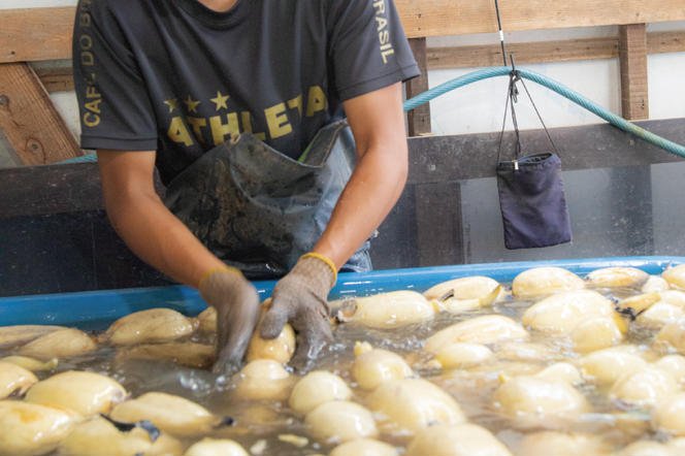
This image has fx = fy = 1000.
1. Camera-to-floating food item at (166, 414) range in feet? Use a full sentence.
The depth of the floating food item at (166, 414) is 4.1 ft.
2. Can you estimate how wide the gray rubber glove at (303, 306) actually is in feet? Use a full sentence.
The width of the gray rubber glove at (303, 306) is 0.3 ft.
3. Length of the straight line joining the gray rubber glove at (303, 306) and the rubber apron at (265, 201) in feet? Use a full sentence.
In the real scene, the gray rubber glove at (303, 306) and the rubber apron at (265, 201) are separated by 1.4 ft, point to point.
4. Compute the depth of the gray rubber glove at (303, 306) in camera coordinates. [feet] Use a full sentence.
Seen from the camera, the gray rubber glove at (303, 306) lies at a depth of 5.0 ft.
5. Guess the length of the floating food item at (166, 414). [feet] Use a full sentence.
The overall length of the floating food item at (166, 414) works out to 0.4 ft.
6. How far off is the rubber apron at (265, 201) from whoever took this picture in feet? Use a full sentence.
As far as I can tell, the rubber apron at (265, 201) is 6.2 ft from the camera.
